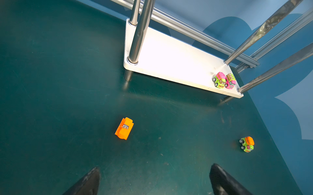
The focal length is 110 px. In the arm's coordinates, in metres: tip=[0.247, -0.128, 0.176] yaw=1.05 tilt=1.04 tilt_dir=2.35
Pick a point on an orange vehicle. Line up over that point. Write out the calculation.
Orange vehicle: at (124, 128)
Spot straight below the gripper: (119, 173)
Gap right in the picture ≈ -0.006 m (as if seen from straight overhead; perspective puts the point's pixel right of the landing spot)
Gap up in the picture ≈ 0.081 m
Picture right, in the arm's axes = (cos(yaw), sin(yaw)) = (cos(1.05), sin(1.05)) = (0.498, 0.867)
Picture up, in the arm's axes = (-sin(yaw), cos(yaw)) = (-0.867, 0.498)
Move = gap right × picture right + gap up × picture up = -0.006 × (0.498, 0.867) + 0.081 × (-0.867, 0.498) = (-0.073, 0.035) m
New position = tip + move = (0.247, -0.128) + (-0.073, 0.035) = (0.174, -0.093) m
Distance to move = √((-0.073)² + 0.035²) = 0.081 m
Lined up already (within 0.02 m)? 0.081 ≥ 0.02, so no
